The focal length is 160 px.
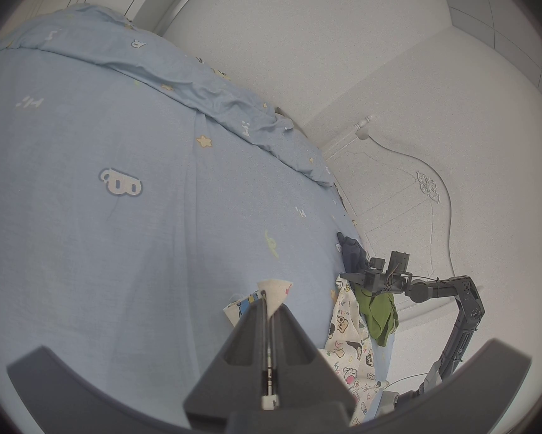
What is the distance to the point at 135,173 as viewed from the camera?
0.162 m

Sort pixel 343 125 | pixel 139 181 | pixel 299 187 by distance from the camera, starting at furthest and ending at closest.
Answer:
pixel 343 125 > pixel 299 187 > pixel 139 181

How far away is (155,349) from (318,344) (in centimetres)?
25.7

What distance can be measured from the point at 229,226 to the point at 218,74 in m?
0.784

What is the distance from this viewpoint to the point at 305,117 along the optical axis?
1554 millimetres

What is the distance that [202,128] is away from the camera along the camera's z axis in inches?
12.42

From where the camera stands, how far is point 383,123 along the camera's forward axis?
1.009m

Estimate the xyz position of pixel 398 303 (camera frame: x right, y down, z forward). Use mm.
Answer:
(776, 519, 764)

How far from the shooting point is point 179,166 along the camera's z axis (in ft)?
0.726

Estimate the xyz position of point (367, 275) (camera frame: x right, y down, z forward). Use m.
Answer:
(0.268, 0.162, 0.399)

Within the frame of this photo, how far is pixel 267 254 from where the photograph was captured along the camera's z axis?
27.2 centimetres

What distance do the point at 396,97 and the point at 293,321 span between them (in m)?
1.704

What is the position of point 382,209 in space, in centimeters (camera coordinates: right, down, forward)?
(72.3, -4.9, 93.7)

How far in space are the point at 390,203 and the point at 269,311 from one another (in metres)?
1.135

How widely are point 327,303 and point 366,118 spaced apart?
1.417 meters

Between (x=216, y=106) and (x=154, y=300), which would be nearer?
(x=154, y=300)

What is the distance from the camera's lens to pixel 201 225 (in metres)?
0.204

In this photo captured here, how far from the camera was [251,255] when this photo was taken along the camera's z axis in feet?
0.803

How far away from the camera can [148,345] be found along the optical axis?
9.5 centimetres

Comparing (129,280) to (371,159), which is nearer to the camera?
(129,280)

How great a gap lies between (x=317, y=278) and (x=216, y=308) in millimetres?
254

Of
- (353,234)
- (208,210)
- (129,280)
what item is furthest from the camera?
(353,234)
